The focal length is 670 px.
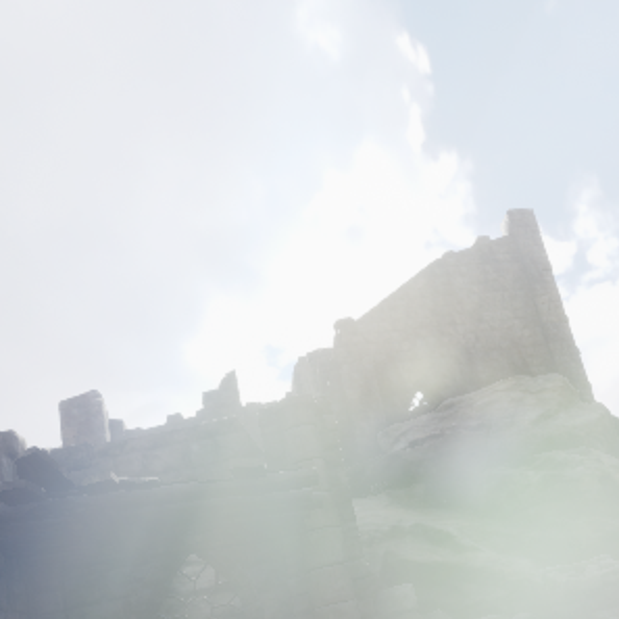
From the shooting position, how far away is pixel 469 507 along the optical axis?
58.1 ft

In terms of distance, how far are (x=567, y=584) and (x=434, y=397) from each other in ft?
54.2

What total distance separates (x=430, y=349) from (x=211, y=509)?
20.2 m

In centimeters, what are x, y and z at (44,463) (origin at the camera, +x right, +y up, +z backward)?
(-271, -171, -765)

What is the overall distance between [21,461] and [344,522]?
217 inches

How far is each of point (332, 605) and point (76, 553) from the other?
3.92 meters

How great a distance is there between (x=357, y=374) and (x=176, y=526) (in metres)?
17.8

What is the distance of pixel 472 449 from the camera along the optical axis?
18.2m

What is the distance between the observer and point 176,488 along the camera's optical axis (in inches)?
314

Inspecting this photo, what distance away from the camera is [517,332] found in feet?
94.2

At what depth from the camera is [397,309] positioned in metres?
28.6

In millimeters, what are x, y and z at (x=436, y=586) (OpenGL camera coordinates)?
(2815, -6163, -13832)

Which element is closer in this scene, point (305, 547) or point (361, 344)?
point (305, 547)

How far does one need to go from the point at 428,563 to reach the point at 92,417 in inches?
587

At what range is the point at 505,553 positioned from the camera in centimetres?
1522

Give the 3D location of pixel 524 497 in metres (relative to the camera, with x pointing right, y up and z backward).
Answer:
(5.71, -4.99, -16.49)

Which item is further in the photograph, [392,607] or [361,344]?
[361,344]

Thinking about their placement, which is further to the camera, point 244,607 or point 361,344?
point 361,344

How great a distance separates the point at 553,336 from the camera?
2842 centimetres

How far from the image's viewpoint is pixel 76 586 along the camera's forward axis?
11.1 m

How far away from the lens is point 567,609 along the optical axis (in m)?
10.8
